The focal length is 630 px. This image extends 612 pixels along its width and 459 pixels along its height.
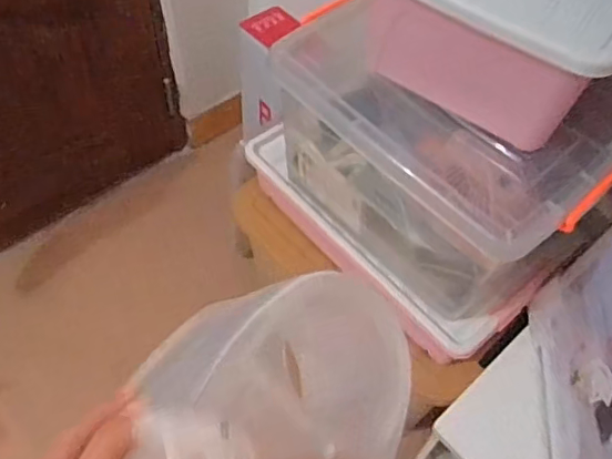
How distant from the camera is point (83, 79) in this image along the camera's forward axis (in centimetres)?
151.6

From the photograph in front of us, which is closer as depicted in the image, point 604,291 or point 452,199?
point 452,199

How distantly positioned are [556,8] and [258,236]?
777mm

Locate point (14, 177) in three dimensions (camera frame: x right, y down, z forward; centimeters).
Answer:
(-71.8, -12.9, 157.3)

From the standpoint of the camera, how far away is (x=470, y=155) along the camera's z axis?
0.906m

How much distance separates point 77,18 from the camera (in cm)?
141.1

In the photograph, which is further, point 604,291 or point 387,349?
point 604,291

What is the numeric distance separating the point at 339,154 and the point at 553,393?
50.0 centimetres

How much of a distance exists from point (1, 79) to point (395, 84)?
95.3 cm

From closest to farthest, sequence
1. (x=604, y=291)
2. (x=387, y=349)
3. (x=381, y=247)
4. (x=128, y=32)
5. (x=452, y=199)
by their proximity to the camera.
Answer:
(x=387, y=349) → (x=452, y=199) → (x=604, y=291) → (x=381, y=247) → (x=128, y=32)

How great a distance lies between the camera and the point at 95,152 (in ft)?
5.398

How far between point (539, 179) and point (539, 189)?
0.015 metres

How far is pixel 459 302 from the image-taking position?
100.4 centimetres

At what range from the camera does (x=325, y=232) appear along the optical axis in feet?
3.782

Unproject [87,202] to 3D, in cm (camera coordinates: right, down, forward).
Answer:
(-58.4, -7.4, 169.7)

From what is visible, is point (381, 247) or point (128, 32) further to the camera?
point (128, 32)

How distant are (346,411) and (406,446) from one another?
1.001 metres

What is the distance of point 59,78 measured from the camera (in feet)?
4.911

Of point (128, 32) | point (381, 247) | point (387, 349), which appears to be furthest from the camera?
point (128, 32)

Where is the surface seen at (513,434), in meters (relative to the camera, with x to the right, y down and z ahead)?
(0.322, 0.315, 0.965)

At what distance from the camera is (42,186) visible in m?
1.623

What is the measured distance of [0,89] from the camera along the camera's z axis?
1440 mm

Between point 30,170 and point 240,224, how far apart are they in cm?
60.1
